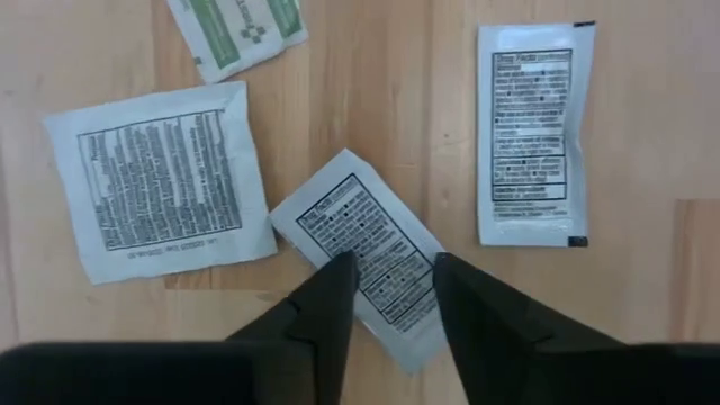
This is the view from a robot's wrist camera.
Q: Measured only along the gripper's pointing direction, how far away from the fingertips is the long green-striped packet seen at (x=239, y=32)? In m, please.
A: 0.009
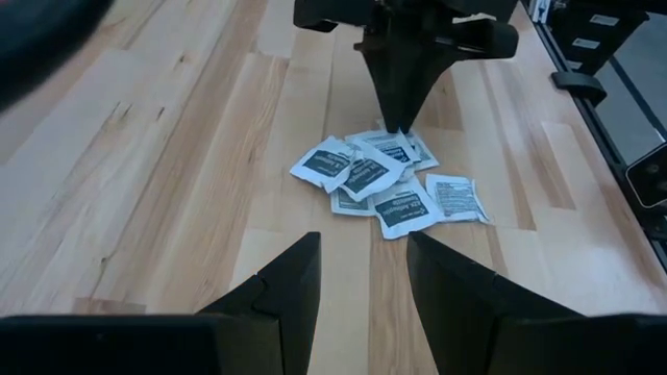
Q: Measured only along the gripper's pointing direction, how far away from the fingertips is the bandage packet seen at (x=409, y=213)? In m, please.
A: 0.136
